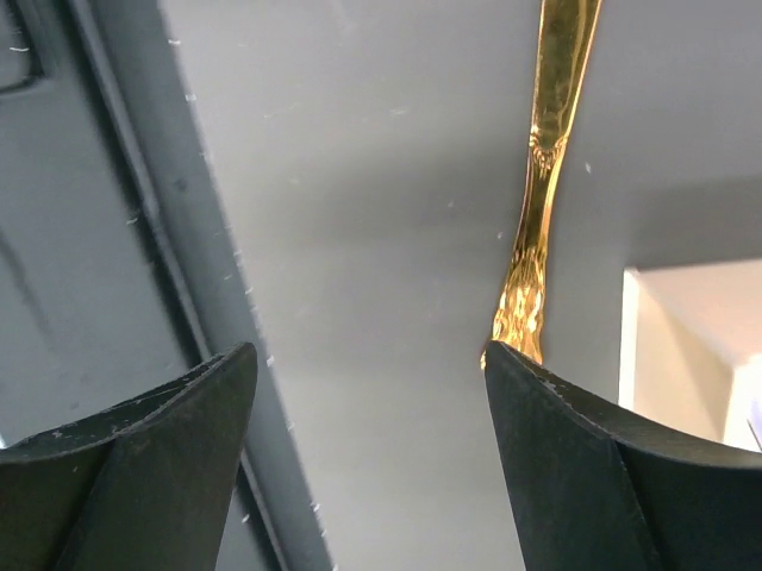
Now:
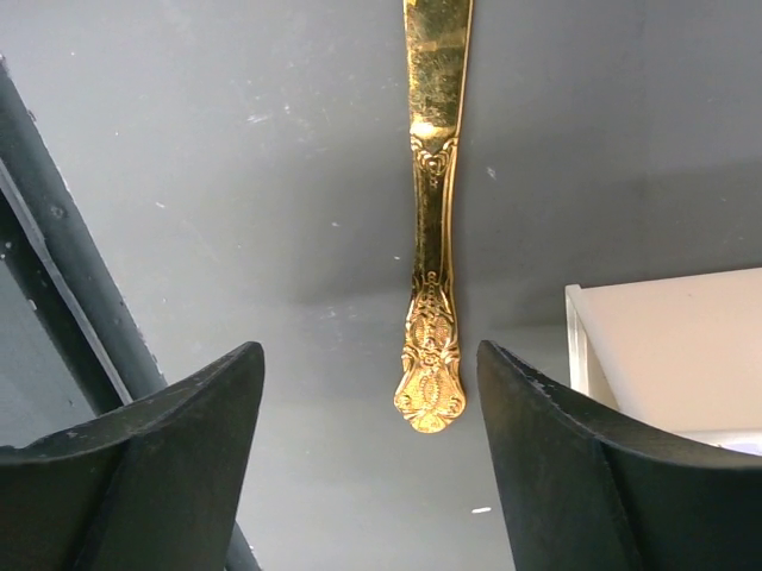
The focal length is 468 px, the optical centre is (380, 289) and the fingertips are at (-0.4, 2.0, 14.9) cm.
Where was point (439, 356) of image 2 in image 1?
[526, 322]
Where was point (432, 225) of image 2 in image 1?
[537, 208]
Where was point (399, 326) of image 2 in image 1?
[494, 297]
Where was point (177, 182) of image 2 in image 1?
[314, 162]
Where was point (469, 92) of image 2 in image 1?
[581, 98]
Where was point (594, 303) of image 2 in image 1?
[654, 284]
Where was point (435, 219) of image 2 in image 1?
[540, 203]
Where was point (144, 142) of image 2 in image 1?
[290, 125]
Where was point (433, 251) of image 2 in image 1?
[535, 230]
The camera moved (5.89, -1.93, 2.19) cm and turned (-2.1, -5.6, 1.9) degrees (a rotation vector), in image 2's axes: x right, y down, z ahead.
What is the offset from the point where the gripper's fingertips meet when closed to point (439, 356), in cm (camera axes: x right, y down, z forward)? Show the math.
Match in image 1: (526, 322)
Lens distortion: small
With the camera's turn undone = (526, 322) rotated by (2.1, 5.6, -1.9) degrees = (578, 300)
Shift in x = 578 − 439 = 139 px
Pixels from centre = 578 − 380 = 198 px
Depth = (focal length × move right − pixels from centre × move ahead) ÷ shift = (468 × 5.89 − 198 × 2.19) ÷ 139 = (2756.52 − 433.62) ÷ 139 = 2322.9 ÷ 139 = 16.7 cm
Right of the camera = (x − centre x) × depth ÷ focal length = (439 − 380) × 16.7 ÷ 468 = 2.1 cm
Down from the camera = (y − centre y) × depth ÷ focal length = (356 − 289) × 16.7 ÷ 468 = 2.4 cm
Offset = (right, down, depth) − fingertips = (2.1, 2.4, 16.7) − (-0.4, 2.0, 14.9) = (2.5, 0.4, 1.8) cm
Would closing now pinch that exact spot? maybe
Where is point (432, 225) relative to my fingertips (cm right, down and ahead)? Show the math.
Match in image 1: (537, 208)
Lens distortion: small
With the camera's turn undone = (537, 208) rotated by (2.1, 5.6, -1.9) degrees = (588, 180)
Shift in x = 588 − 432 = 156 px
Pixels from centre = 588 − 380 = 208 px
Depth = (focal length × move right − pixels from centre × move ahead) ÷ shift = (468 × 5.89 − 208 × 2.19) ÷ 156 = (2756.52 − 455.52) ÷ 156 = 2301 ÷ 156 = 14.8 cm
Right of the camera = (x − centre x) × depth ÷ focal length = (432 − 380) × 14.8 ÷ 468 = 1.6 cm
Down from the camera = (y − centre y) × depth ÷ focal length = (225 − 289) × 14.8 ÷ 468 = -2.0 cm
Offset = (right, down, depth) − fingertips = (1.6, -2.0, 14.8) − (-0.4, 2.0, 14.9) = (2.0, -4.0, -0.1) cm
Would closing now pinch that exact spot? no
